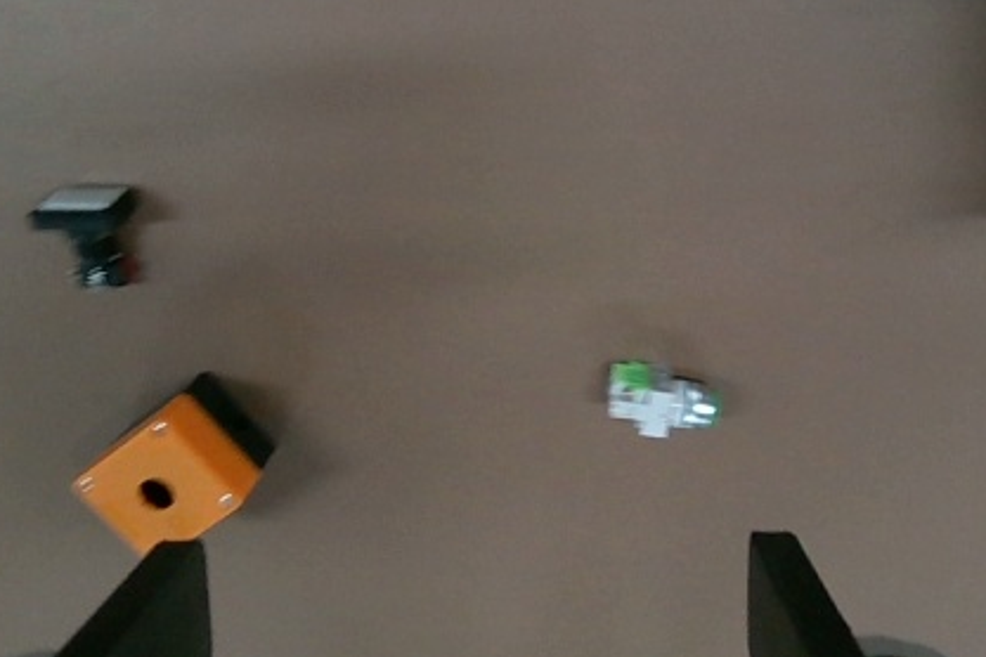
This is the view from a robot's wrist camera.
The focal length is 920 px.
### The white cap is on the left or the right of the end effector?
left

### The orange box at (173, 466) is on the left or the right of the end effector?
left

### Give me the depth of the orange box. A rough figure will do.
536 millimetres

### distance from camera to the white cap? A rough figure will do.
530 millimetres

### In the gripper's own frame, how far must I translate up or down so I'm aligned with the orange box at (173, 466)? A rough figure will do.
120 millimetres down

